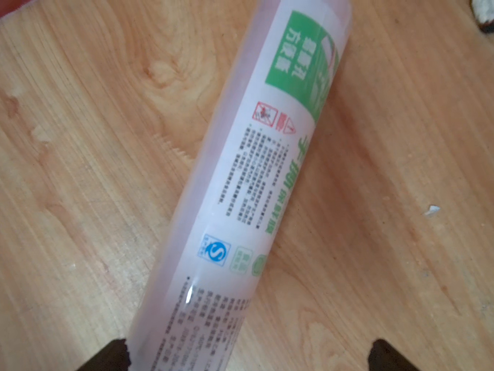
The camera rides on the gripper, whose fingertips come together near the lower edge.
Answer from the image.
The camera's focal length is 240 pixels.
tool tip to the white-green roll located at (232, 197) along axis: 0.034 m
